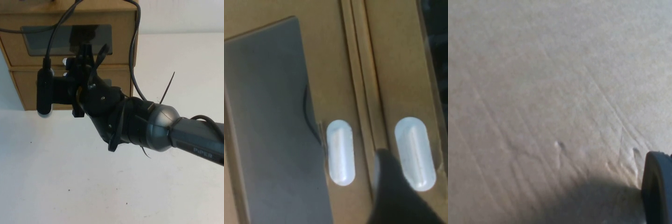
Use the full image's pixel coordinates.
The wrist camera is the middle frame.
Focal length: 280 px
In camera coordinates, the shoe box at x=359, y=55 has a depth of 164 mm.
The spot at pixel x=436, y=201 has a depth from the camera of 152 mm.
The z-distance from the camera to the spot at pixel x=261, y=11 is 183 mm.
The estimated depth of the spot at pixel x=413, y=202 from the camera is 75 mm.
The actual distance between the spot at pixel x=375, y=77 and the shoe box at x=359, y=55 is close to 16 mm.
